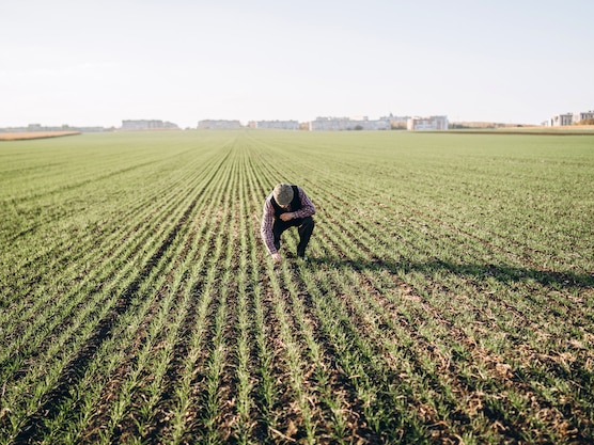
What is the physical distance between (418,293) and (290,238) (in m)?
3.88

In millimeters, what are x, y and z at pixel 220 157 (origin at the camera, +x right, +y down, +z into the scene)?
(-7792, -6633, 37321)

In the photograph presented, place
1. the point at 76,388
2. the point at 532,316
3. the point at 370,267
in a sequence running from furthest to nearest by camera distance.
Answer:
1. the point at 370,267
2. the point at 532,316
3. the point at 76,388

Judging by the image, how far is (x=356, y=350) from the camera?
457 centimetres

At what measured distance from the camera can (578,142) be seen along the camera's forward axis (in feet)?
150

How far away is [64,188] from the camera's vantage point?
60.1 feet

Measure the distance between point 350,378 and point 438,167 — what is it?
2311 cm

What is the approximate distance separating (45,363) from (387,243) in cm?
686

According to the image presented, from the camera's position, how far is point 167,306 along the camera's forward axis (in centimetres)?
564

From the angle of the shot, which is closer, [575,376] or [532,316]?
[575,376]

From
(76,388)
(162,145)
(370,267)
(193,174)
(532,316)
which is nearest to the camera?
(76,388)

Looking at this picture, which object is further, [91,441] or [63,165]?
[63,165]

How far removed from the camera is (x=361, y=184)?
1818cm

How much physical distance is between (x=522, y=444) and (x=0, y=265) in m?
9.28

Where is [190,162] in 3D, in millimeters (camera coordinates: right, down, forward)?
(-9197, -5171, 31591)

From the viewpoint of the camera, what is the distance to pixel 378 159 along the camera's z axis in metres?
31.1

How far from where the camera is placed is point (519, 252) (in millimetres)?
7963

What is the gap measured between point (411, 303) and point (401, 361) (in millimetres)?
1587

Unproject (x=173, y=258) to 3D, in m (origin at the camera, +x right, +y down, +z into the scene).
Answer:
(-2.65, 0.78, 7.84)

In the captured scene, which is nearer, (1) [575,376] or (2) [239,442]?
(2) [239,442]

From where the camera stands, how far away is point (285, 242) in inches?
351

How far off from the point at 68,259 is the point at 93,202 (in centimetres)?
764

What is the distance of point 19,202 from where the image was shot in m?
14.6
